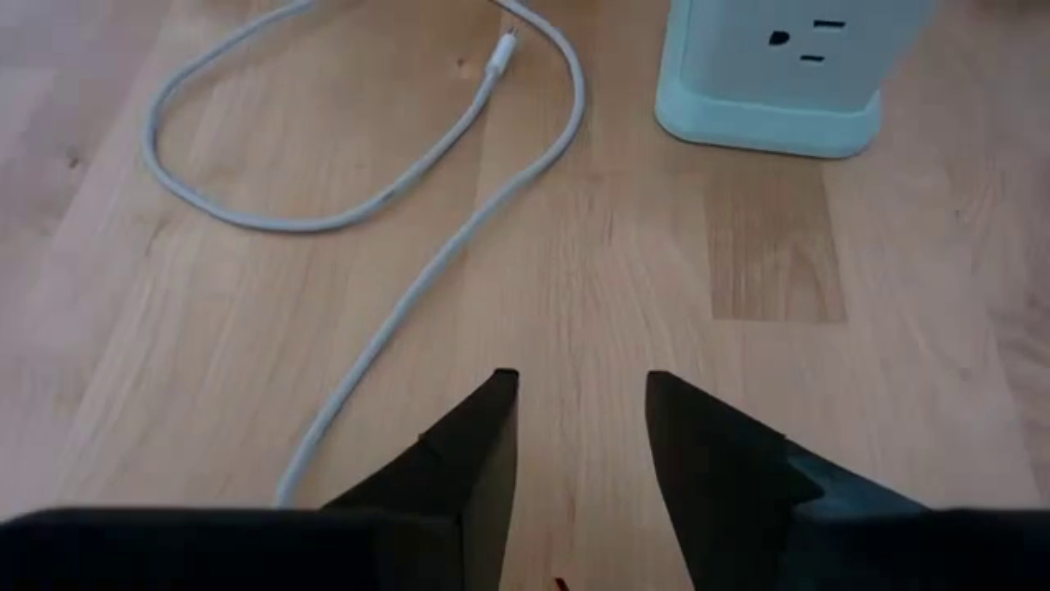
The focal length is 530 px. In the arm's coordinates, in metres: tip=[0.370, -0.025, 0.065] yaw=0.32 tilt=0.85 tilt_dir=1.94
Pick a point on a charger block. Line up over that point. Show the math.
Charger block: at (771, 68)
Spot straight below the gripper: (573, 460)
Error right in the image ≈ 0.070 m
Error up in the image ≈ 0.119 m
Image right, in the arm's axes = (cos(yaw), sin(yaw)) = (cos(0.32), sin(0.32)) = (0.949, 0.315)
Image up, in the arm's axes = (-sin(yaw), cos(yaw)) = (-0.315, 0.949)
Move = error right · image right + error up · image up = 0.070 · (0.949, 0.315) + 0.119 · (-0.315, 0.949) = (0.029, 0.135) m
Goal = tip + move = (0.370, -0.025) + (0.029, 0.135) = (0.399, 0.110) m
Length of the move = √(0.029² + 0.135²) = 0.138 m
Lined up to begin with (within 0.02 m)? 0.138 ≥ 0.02, so no
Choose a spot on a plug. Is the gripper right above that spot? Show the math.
Plug: at (504, 51)
Spot straight below the gripper: (573, 460)
Error right in the image ≈ -0.024 m
Error up in the image ≈ 0.172 m
Image right, in the arm's axes = (cos(yaw), sin(yaw)) = (cos(0.32), sin(0.32)) = (0.949, 0.315)
Image up, in the arm's axes = (-sin(yaw), cos(yaw)) = (-0.315, 0.949)
Move = error right · image right + error up · image up = -0.024 · (0.949, 0.315) + 0.172 · (-0.315, 0.949) = (-0.077, 0.156) m
Goal = tip + move = (0.370, -0.025) + (-0.077, 0.156) = (0.293, 0.131) m
Length of the move = √((-0.077)² + 0.156²) = 0.174 m
Lined up (within 0.02 m)? 0.174 ≥ 0.02, so no
